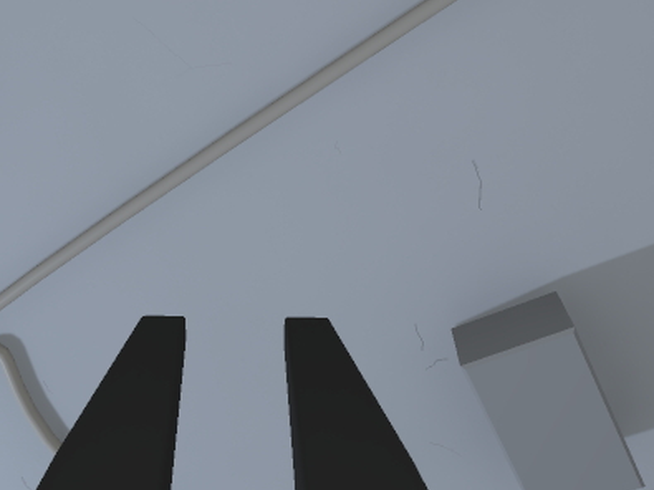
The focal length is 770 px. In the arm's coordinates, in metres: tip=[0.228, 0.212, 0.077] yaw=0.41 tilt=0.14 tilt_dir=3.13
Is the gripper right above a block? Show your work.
Block: pixel (545, 406)
Spot straight below the gripper: (268, 192)
Gap right in the image ≈ 0.069 m
Gap up in the image ≈ -0.043 m
Image right, in the arm's axes = (cos(yaw), sin(yaw)) = (cos(0.41), sin(0.41)) = (0.917, 0.399)
Image up, in the arm's axes = (-sin(yaw), cos(yaw)) = (-0.399, 0.917)
Move = gap right × image right + gap up × image up = 0.069 × (0.917, 0.399) + (-0.043) × (-0.399, 0.917) = (0.080, -0.012) m
Target = tip + move = (0.228, 0.212) + (0.080, -0.012) = (0.308, 0.200) m
Length of the move = √(0.080² + (-0.012)²) = 0.081 m
Lined up (within 0.02 m)? 0.081 ≥ 0.02, so no
